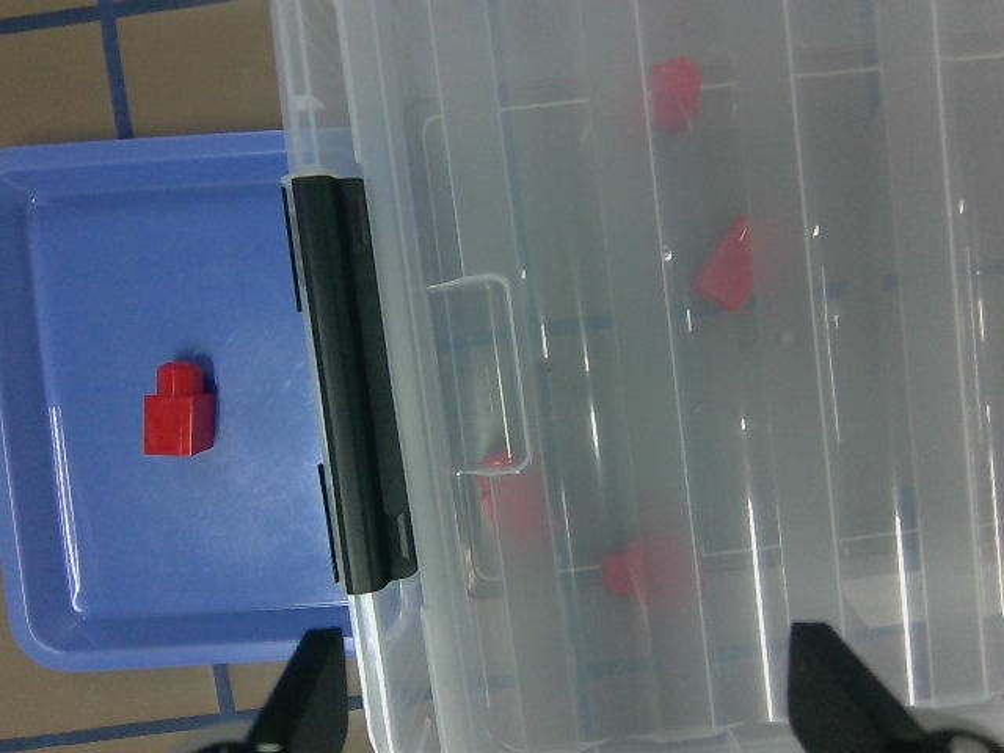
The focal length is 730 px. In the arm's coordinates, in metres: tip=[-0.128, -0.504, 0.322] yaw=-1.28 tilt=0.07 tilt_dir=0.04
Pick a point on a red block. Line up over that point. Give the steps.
Red block: at (179, 414)
Spot straight below the gripper: (521, 443)
Offset right in the picture ~ -0.212 m
Offset up in the picture ~ 0.028 m
Picture right, in the arm's axes = (cos(yaw), sin(yaw)) = (cos(-1.28), sin(-1.28)) = (0.287, -0.958)
Picture up, in the arm's axes = (-sin(yaw), cos(yaw)) = (0.958, 0.287)
Move = offset right * picture right + offset up * picture up = -0.212 * (0.287, -0.958) + 0.028 * (0.958, 0.287) = (-0.034, 0.211) m
Target = tip + move = (-0.128, -0.504) + (-0.034, 0.211) = (-0.162, -0.293) m
Length of the move = sqrt((-0.034)**2 + 0.211**2) = 0.214 m
Lined up already (within 0.02 m)? 0.214 >= 0.02, so no
